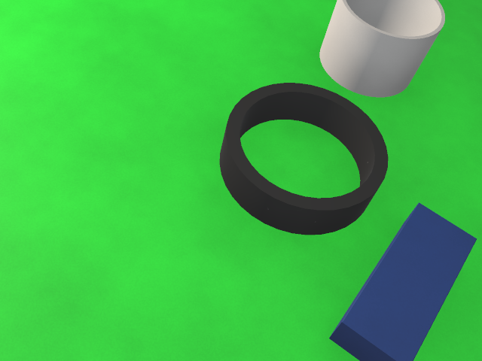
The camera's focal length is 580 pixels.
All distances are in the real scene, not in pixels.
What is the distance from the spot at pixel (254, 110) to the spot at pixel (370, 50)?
85mm

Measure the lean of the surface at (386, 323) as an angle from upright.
90°

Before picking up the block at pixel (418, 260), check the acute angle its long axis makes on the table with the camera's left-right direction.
55°

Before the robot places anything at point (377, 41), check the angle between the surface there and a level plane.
89°

